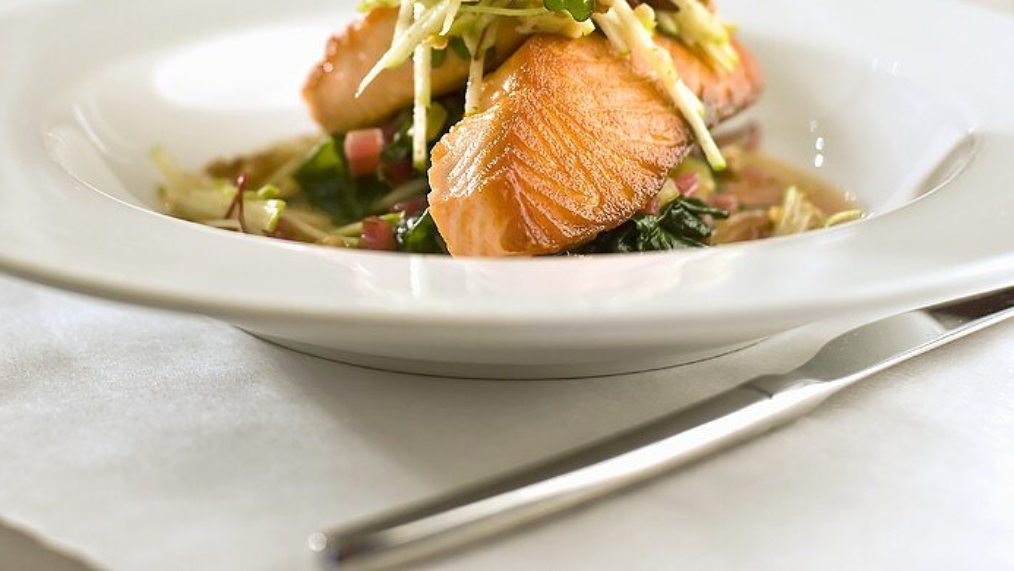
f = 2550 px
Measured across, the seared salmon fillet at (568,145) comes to 4.7 cm.
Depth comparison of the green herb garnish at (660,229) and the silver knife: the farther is the green herb garnish.
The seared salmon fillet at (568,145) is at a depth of 59.6 cm.
